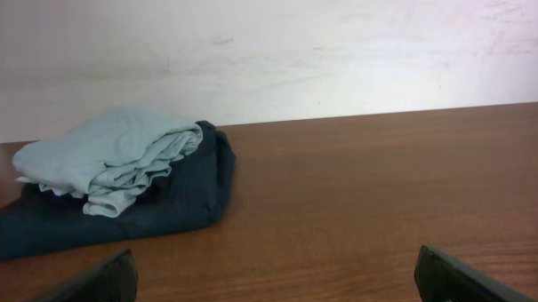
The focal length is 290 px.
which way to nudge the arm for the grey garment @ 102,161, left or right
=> left
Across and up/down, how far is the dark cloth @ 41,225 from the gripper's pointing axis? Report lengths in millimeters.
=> left: 259 mm, down: 129 mm
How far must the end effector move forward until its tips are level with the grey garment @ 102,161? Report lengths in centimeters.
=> 21.8 cm
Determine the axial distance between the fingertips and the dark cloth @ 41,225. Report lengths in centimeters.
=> 17.8 cm
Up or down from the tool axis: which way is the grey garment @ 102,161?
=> down
